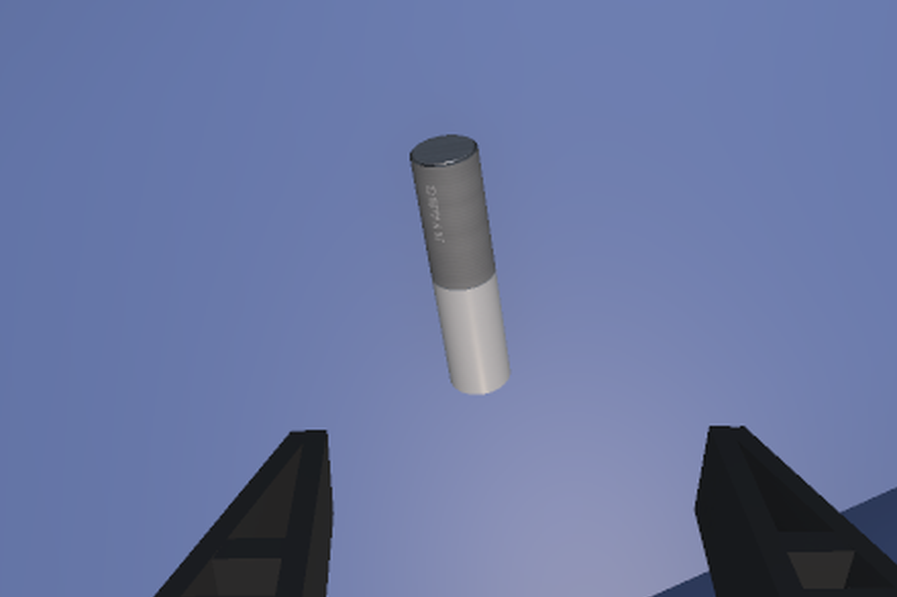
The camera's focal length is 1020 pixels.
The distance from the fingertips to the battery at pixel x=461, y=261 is 4.3 centimetres.
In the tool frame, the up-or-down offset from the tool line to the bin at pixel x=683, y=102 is 2.4 centimetres up.
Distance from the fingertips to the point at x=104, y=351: 8.5 centimetres.
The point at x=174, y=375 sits 7.9 centimetres from the gripper's fingertips.
